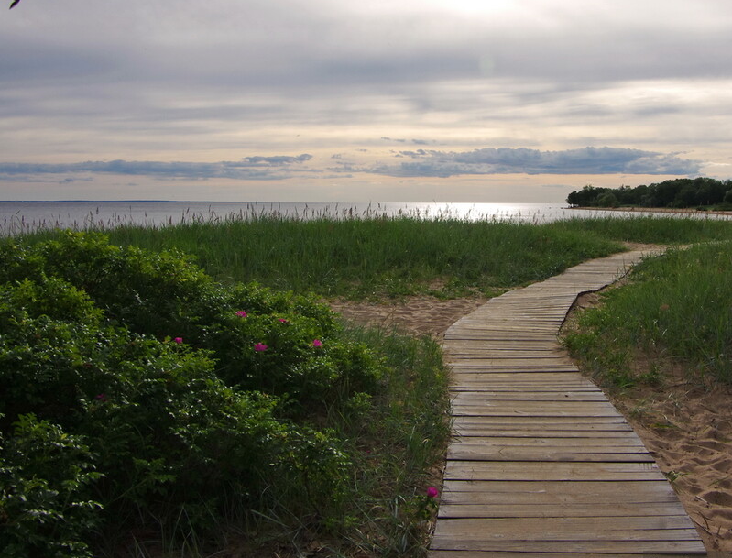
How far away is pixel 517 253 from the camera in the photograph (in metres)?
11.1

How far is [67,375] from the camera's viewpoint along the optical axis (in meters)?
2.73

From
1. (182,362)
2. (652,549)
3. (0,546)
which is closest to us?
(0,546)

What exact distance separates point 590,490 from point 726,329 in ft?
9.42

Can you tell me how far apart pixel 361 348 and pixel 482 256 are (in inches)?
266

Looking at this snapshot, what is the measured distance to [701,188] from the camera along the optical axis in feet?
128

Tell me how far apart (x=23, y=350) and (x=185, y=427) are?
2.64ft

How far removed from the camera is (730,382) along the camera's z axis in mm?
4517

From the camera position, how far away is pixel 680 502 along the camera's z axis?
287 centimetres

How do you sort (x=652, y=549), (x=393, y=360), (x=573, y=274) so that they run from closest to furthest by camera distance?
1. (x=652, y=549)
2. (x=393, y=360)
3. (x=573, y=274)

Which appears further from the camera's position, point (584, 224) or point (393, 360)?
point (584, 224)

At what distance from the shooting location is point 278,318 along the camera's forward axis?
4.18m

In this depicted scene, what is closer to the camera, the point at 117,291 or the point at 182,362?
the point at 182,362

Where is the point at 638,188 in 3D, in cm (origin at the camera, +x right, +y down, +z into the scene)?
(1841, -614, 3899)

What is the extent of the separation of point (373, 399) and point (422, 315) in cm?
344

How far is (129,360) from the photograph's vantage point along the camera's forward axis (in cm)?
297

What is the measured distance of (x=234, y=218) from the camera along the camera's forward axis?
12528 millimetres

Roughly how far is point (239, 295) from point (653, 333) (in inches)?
148

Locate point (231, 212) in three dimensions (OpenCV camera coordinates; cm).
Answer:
(-314, -156, 1349)

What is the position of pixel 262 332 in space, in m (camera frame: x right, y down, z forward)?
(-0.69, 0.36, 3.89)

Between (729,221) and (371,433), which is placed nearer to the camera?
(371,433)

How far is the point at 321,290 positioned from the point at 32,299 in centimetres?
570

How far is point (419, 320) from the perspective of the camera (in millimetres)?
7310
